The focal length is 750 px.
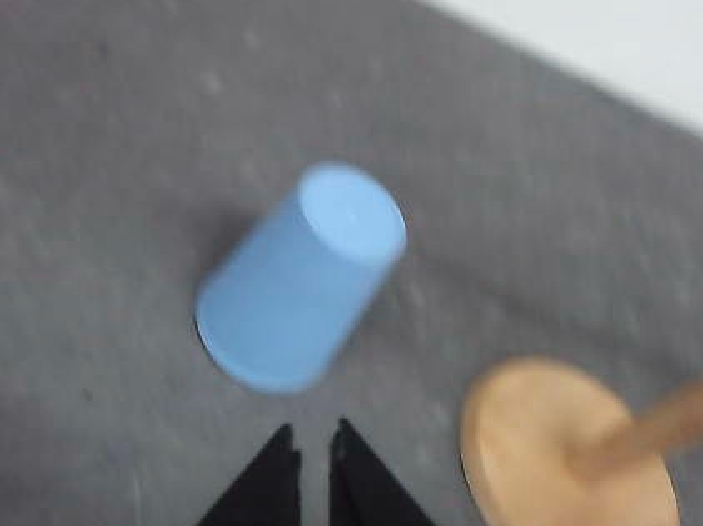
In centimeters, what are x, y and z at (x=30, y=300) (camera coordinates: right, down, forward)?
(-16.4, 1.9, 38.0)

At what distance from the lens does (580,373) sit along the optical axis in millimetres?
540

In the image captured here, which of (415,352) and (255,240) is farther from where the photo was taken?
(415,352)

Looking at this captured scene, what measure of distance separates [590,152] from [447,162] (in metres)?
0.19

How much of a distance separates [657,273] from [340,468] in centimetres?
61.0

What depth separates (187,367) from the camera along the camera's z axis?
0.40 metres

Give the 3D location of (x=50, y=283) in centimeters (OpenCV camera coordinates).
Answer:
(-15.8, 1.1, 39.0)

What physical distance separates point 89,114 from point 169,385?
19.2cm

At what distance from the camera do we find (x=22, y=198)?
0.41 meters

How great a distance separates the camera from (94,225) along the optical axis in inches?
16.69

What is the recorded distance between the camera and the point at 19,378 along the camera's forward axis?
35.3 centimetres

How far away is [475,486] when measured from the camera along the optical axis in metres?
0.43

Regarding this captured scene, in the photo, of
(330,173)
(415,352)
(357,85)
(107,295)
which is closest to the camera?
(330,173)

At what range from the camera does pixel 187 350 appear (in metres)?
0.41

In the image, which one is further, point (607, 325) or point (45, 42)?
point (607, 325)

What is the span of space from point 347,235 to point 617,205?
0.42m

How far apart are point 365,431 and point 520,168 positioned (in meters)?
0.32

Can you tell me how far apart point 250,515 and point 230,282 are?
306 millimetres

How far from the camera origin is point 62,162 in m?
0.44

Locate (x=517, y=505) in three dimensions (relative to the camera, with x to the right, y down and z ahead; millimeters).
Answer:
(93, 136, 431)

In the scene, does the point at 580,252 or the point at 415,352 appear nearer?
the point at 415,352

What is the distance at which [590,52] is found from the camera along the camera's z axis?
0.81 m

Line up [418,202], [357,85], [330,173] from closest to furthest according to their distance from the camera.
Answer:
[330,173], [418,202], [357,85]
